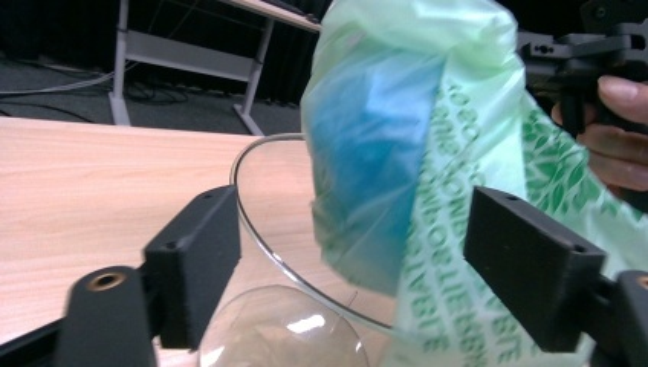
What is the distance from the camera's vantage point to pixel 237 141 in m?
0.52

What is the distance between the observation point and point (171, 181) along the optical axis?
0.39 meters

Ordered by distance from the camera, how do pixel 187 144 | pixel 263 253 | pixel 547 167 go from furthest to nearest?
pixel 187 144 > pixel 547 167 > pixel 263 253

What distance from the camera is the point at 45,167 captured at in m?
0.34

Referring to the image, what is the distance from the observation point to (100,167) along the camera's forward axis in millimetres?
365

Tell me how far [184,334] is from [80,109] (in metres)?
2.06

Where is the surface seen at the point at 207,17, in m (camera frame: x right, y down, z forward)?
(-0.730, -1.036, 2.057)

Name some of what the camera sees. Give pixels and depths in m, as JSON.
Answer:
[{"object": "bag", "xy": [396, 138], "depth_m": 0.151}]

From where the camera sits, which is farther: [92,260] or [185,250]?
[92,260]

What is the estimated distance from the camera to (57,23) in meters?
1.82

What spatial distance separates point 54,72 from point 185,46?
77.2cm

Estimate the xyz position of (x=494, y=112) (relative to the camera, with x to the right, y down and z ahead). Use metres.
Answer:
(0.079, -0.033, 0.153)

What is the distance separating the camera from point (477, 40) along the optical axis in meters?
0.15

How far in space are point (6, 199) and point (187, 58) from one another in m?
1.84

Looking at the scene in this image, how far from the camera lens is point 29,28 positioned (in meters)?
1.77

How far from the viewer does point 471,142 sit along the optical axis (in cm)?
14.8

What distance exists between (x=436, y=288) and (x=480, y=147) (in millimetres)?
65

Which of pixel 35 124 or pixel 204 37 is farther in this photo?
pixel 204 37
